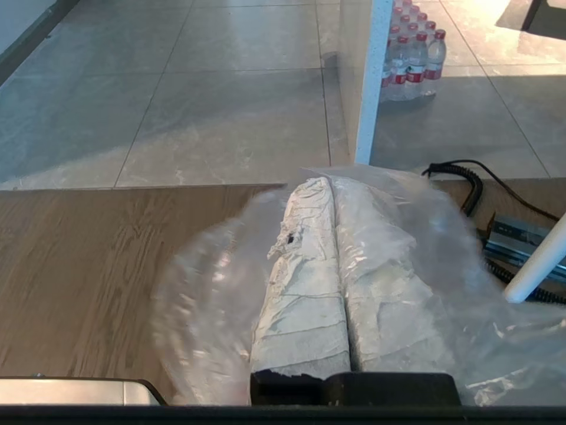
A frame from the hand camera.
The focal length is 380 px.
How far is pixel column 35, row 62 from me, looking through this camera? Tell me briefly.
About 155.5 cm.
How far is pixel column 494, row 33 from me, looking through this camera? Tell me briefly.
About 157.7 cm.
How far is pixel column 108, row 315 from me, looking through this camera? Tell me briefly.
About 81.9 cm.
